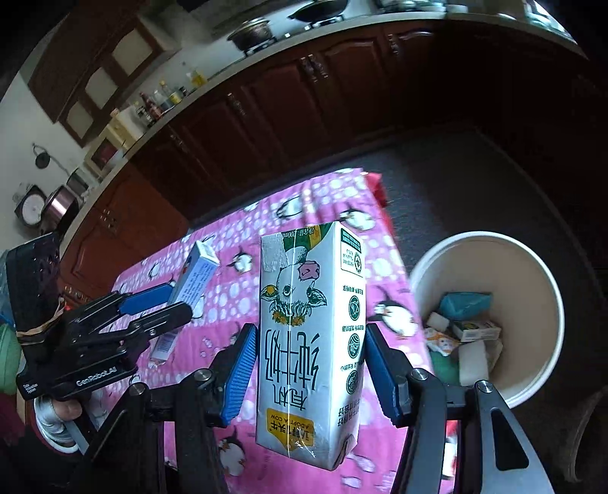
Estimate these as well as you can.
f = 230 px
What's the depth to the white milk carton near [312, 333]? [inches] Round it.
4

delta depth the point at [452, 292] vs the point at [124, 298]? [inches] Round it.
10

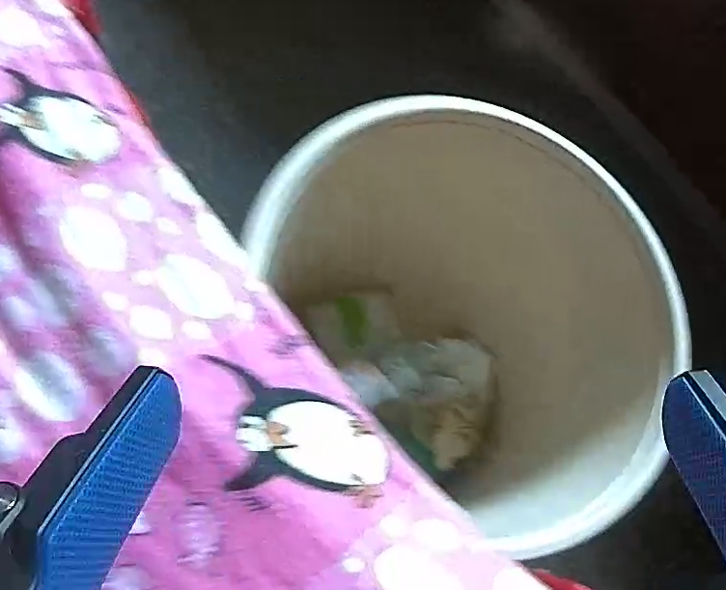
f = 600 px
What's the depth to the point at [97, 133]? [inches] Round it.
8

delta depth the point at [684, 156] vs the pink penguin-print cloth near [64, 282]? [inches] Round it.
30

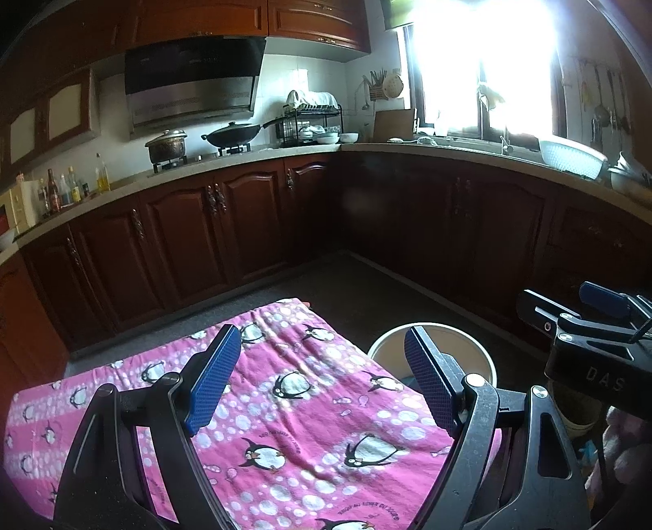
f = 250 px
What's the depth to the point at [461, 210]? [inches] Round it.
38

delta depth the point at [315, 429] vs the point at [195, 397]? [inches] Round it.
8

